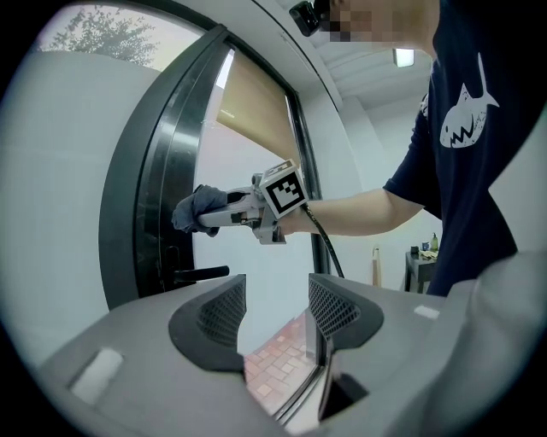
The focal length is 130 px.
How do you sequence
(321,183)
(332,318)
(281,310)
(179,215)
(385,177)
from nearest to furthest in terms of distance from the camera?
(332,318) → (179,215) → (281,310) → (321,183) → (385,177)

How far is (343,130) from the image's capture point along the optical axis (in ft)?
2.757

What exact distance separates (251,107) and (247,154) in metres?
0.296

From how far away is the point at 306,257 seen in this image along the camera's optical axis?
70.8 cm

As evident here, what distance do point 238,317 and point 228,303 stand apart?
0.076ft

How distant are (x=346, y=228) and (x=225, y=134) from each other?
0.484 m

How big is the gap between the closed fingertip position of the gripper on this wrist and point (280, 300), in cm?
48.4

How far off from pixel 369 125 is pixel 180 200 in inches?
73.78

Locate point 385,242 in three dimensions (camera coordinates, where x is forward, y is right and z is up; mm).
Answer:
(915, 962, -234)

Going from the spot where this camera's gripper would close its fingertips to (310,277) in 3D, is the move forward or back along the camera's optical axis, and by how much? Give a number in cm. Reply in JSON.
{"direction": "back", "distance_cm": 2.0}

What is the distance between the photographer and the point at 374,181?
42.97 inches

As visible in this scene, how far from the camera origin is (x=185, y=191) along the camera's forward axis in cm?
27.3

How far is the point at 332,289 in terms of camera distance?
0.064m

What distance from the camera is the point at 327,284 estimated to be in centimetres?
7.1

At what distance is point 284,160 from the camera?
689 mm

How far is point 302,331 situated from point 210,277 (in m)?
0.702

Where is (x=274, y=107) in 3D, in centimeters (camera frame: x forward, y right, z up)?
(70.2, -0.1, 72.2)

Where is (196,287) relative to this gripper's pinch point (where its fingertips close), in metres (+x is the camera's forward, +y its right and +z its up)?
(-0.049, -0.053, 0.013)

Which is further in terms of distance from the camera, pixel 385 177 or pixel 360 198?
pixel 385 177

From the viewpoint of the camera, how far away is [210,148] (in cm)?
35.2

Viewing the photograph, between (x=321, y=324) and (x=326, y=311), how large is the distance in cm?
1.5

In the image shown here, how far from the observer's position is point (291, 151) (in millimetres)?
763

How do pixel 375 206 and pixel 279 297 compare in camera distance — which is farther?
pixel 279 297

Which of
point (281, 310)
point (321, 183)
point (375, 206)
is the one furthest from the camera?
point (321, 183)

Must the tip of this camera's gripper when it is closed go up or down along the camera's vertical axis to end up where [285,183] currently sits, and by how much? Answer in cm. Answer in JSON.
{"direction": "up", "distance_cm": 10.3}

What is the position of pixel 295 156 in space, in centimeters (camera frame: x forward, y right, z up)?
(79.0, 13.2, 38.9)

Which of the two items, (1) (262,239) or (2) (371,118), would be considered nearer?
(1) (262,239)
